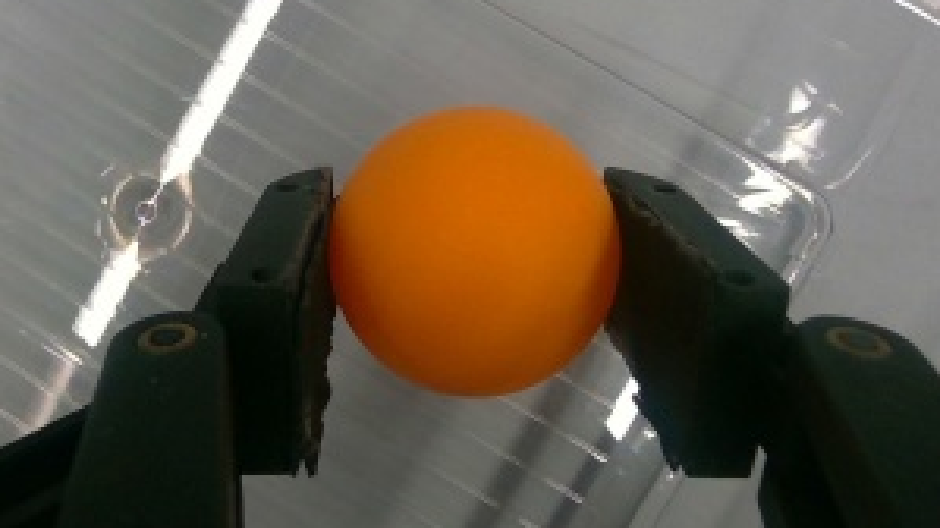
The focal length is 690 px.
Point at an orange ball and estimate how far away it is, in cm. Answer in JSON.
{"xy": [476, 243], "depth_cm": 7.4}
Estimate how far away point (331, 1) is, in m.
0.155
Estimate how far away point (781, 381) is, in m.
0.066
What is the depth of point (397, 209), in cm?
7.8
